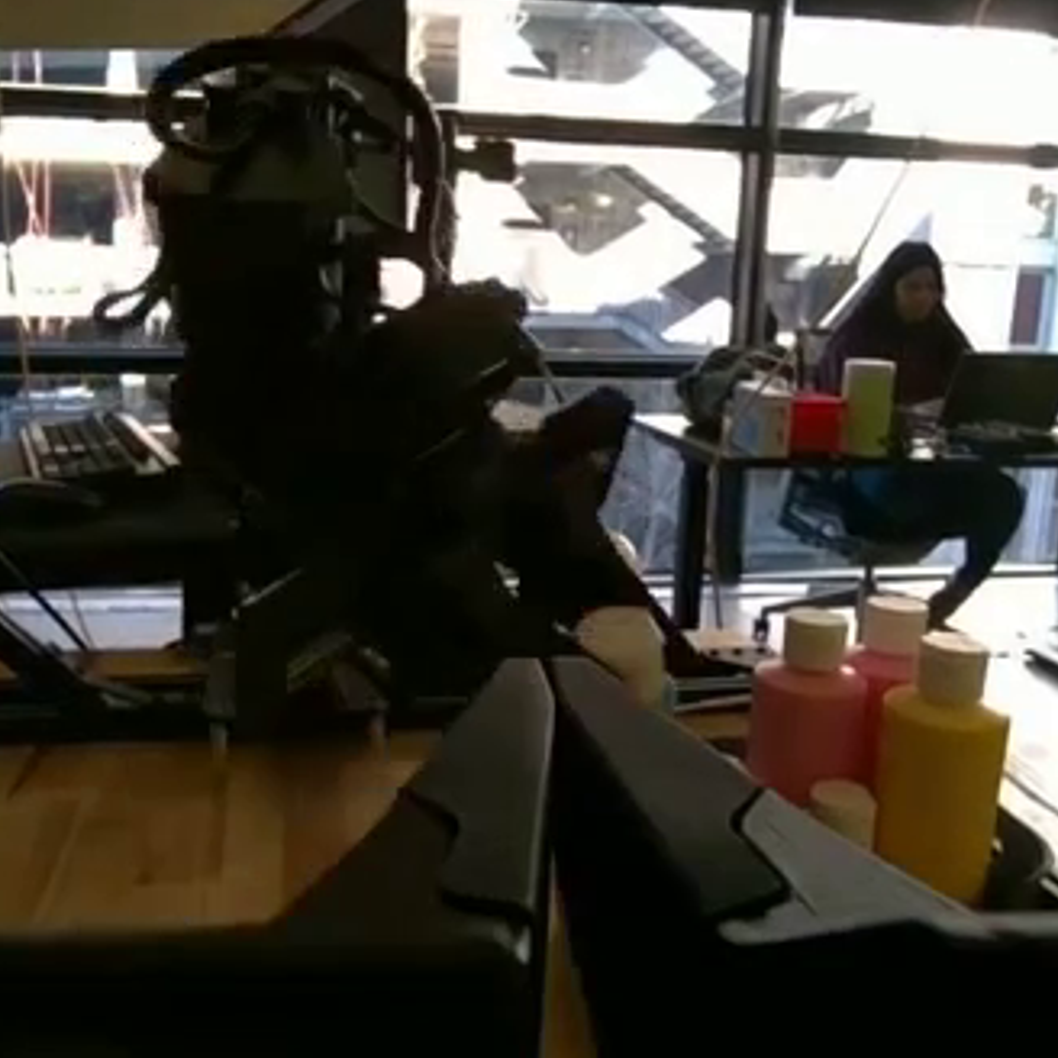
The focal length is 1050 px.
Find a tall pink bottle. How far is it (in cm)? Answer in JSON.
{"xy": [804, 746], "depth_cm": 45.4}
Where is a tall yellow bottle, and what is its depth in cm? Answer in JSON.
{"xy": [940, 730], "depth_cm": 42.1}
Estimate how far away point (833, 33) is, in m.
3.552
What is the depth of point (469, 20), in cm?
340.9
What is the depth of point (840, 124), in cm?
362.1
